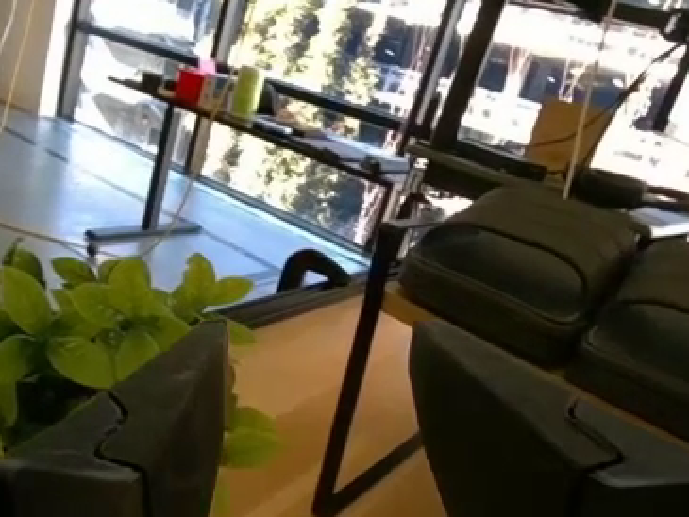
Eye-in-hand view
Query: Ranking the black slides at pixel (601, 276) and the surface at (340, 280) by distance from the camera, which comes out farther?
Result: The surface at (340, 280).
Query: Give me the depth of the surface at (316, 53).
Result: 139.7 in.
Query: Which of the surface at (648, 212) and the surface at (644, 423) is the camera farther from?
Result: The surface at (648, 212).
